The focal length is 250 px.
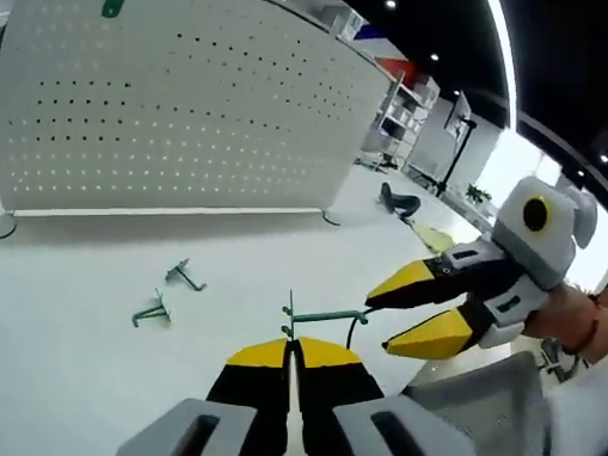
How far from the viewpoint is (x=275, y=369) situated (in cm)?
7.5

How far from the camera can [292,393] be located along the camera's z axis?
22.7cm

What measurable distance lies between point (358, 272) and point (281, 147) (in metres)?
0.279

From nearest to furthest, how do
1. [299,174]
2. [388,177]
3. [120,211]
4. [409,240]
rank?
1. [120,211]
2. [299,174]
3. [409,240]
4. [388,177]

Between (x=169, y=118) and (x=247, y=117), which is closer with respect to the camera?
(x=169, y=118)

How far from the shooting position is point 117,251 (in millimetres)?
273

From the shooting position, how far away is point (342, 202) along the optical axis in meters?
0.769

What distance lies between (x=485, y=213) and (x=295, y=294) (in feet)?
12.370

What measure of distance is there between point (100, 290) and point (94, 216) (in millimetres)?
150

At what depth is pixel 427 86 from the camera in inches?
157.89

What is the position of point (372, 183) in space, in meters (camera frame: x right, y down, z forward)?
(0.327, -0.212, 1.167)

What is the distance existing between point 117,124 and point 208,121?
0.450 ft

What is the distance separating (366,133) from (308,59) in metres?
0.249

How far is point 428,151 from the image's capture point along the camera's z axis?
4.752m

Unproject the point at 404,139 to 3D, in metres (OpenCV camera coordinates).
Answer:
(1.969, -1.701, 4.417)

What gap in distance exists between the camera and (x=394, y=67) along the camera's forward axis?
3.705 m

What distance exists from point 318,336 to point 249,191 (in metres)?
0.289

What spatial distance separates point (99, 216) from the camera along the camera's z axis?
300 millimetres

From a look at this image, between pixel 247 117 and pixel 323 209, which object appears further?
pixel 323 209

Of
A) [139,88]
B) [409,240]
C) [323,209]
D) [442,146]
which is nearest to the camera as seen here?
[139,88]

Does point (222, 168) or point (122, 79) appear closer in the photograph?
point (122, 79)

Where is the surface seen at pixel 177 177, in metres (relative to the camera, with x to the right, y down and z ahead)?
(-0.200, -0.080, 0.359)

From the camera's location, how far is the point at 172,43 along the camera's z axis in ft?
0.740
